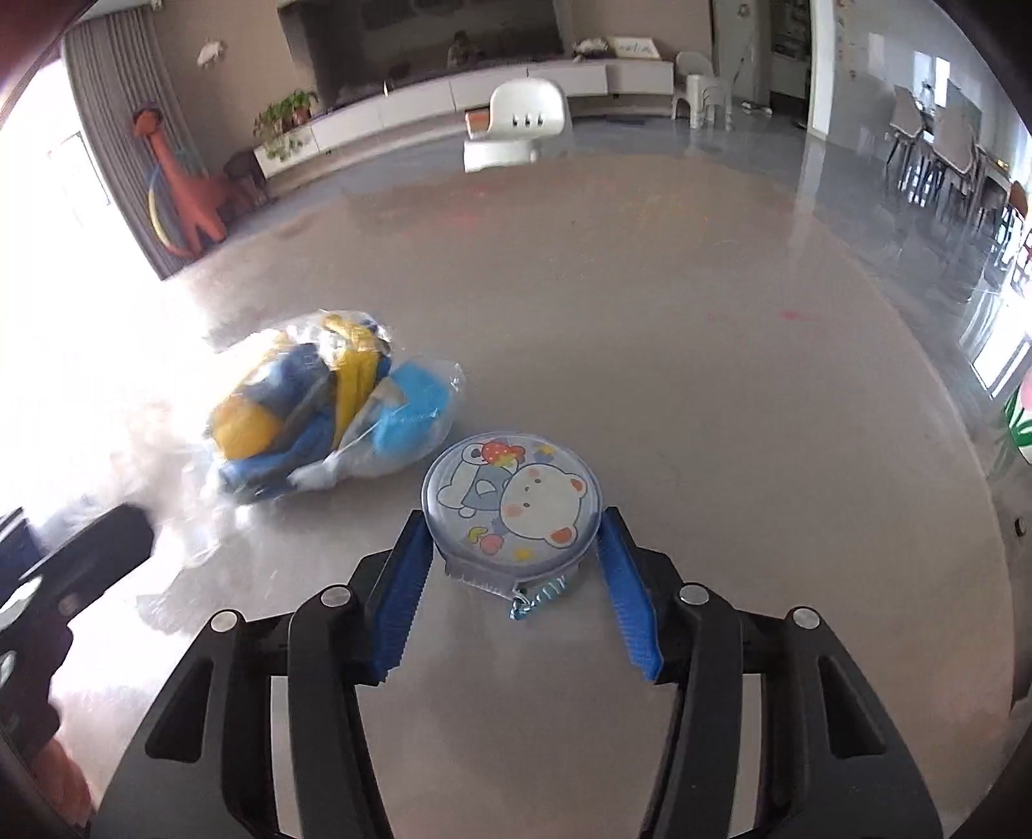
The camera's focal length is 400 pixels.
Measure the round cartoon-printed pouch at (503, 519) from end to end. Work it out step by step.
Physical span ≈ 5.1 cm
Edge pixels: (463, 581), (552, 444)
Span in the image = √((552 − 463)² + (581 − 444)²) = 163 px
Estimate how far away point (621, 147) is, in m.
1.542
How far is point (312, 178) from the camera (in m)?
2.048
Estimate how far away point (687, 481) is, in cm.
14.3
